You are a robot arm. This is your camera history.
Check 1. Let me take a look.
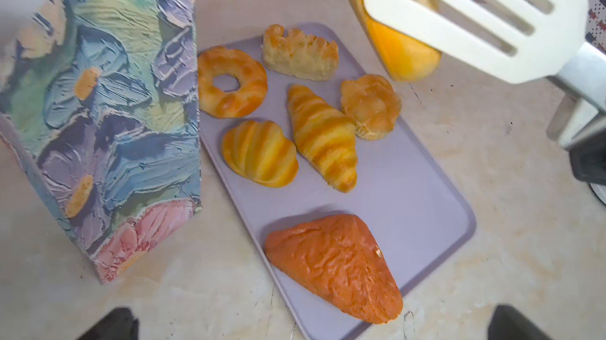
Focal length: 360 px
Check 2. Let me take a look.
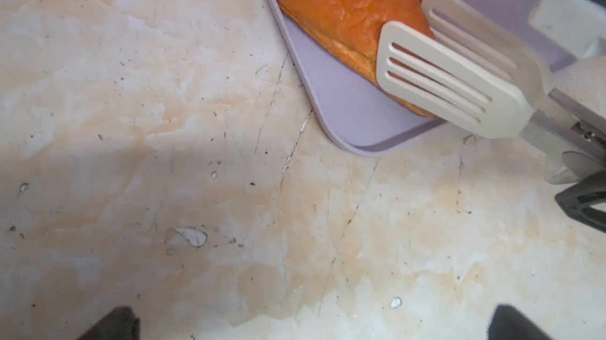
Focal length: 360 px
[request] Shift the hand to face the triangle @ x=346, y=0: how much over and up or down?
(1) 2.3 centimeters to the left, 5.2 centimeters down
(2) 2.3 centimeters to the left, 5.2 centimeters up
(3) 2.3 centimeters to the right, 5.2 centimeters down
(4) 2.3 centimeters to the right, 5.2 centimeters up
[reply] (4) 2.3 centimeters to the right, 5.2 centimeters up
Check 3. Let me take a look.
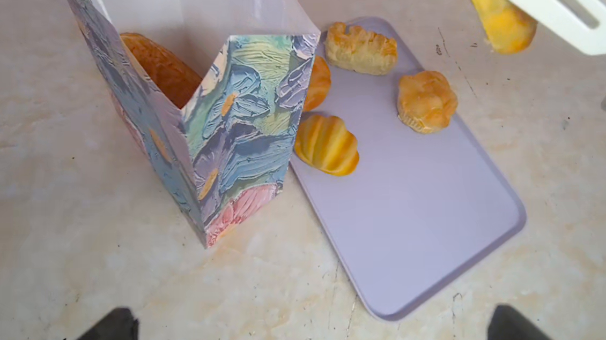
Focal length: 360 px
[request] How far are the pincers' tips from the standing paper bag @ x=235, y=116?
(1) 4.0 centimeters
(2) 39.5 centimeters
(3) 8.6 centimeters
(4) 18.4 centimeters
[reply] (4) 18.4 centimeters
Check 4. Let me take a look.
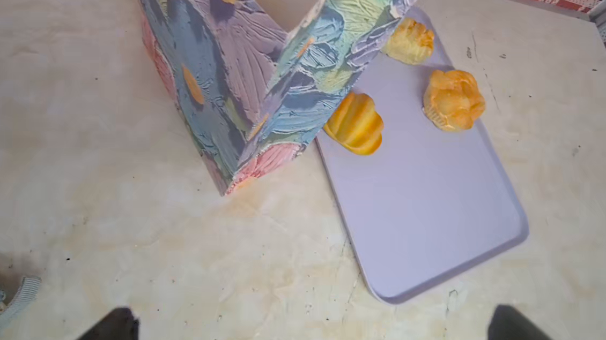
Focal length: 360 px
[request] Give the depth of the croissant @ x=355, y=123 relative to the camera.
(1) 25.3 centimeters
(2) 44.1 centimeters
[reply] (2) 44.1 centimeters
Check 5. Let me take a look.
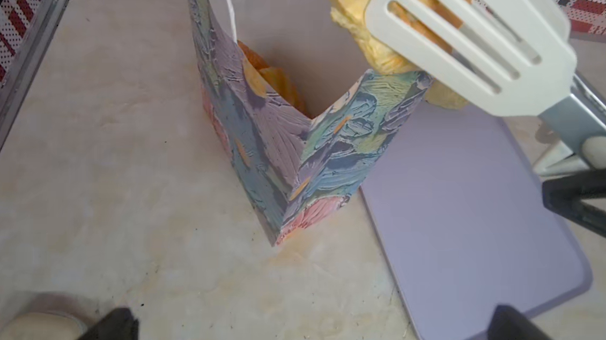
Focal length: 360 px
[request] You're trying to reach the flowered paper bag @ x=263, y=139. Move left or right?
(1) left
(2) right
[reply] (1) left
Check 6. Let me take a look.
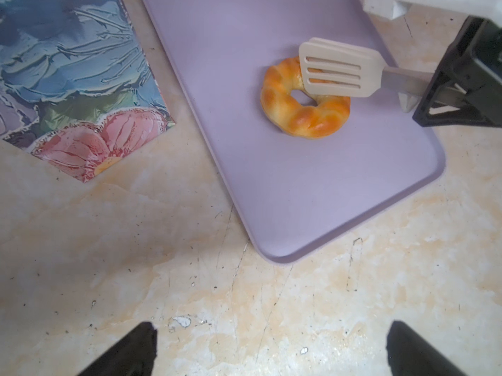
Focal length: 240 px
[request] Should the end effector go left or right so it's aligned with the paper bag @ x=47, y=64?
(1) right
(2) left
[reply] (2) left
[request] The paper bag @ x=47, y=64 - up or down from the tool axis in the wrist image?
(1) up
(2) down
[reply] (1) up
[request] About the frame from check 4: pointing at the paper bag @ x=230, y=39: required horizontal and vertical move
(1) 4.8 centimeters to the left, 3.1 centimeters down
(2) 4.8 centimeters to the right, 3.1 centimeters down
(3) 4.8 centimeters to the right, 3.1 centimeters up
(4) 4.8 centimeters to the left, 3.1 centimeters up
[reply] (4) 4.8 centimeters to the left, 3.1 centimeters up
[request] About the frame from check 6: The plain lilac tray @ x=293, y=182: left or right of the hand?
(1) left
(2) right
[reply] (2) right
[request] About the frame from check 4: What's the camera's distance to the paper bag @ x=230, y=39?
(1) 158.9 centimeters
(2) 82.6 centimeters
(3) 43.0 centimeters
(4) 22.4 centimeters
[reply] (4) 22.4 centimeters
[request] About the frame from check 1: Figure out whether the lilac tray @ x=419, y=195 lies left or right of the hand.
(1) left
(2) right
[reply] (2) right
